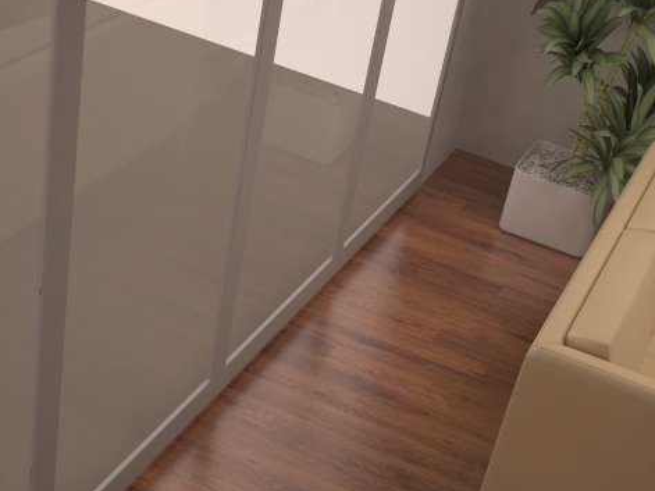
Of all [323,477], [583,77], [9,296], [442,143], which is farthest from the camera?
[442,143]

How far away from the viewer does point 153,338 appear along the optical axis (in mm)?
3521

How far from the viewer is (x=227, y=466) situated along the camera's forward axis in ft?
12.8

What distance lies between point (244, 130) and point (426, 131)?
2140 millimetres

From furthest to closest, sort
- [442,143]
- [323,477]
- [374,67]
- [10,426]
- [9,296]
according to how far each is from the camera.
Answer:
[442,143]
[374,67]
[323,477]
[10,426]
[9,296]

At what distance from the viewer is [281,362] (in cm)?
446

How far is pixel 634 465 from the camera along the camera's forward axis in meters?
3.36

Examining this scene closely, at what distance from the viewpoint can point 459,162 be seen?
20.5 ft

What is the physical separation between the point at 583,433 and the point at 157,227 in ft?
4.27

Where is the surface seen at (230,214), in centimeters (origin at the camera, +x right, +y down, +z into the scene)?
(-29, -9, 374)

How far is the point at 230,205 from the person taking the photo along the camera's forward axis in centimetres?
372

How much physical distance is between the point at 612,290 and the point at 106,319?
1.49m

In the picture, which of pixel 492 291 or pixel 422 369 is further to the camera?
pixel 492 291

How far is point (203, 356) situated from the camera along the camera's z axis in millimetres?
3954

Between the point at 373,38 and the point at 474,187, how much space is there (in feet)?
5.69

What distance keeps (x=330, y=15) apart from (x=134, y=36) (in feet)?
4.07

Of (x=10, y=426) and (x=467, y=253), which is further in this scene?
(x=467, y=253)

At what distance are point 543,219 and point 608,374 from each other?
91.2 inches

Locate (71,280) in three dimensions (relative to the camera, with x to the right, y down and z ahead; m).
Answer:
(-0.61, 0.08, 2.94)

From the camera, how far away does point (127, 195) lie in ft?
10.0

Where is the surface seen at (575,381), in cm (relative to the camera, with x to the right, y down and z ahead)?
(68, 37, 333)

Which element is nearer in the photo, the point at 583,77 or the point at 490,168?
the point at 583,77

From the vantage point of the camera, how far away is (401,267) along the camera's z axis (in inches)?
205
